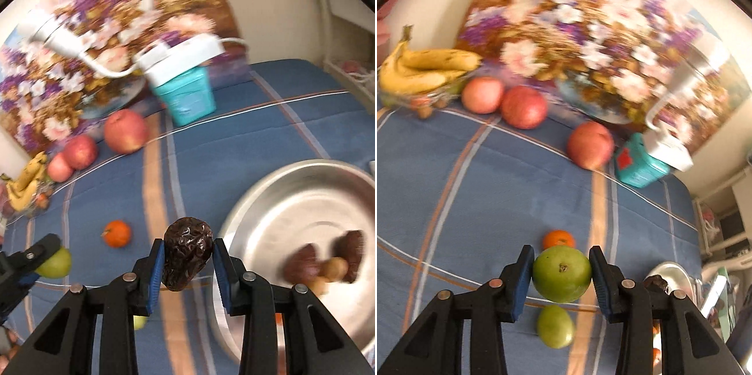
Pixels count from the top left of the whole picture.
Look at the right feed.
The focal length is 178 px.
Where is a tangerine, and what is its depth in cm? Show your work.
Location: (559, 239)
Endpoints: (542, 240), (574, 238)
Span in pixels = √((574 − 542)² + (240 − 238)²) = 32 px
Real span ≈ 3.9 cm
Depth = focal length × real span / span in pixels = 178 × 3.9 / 32 = 21.7 cm
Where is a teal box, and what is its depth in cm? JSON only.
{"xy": [639, 166], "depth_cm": 29.9}
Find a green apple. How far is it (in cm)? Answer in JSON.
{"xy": [561, 273], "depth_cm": 9.1}
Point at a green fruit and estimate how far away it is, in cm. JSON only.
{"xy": [555, 327], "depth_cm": 15.5}
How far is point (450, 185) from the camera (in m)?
0.195
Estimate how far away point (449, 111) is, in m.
0.232
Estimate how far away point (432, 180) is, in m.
0.186
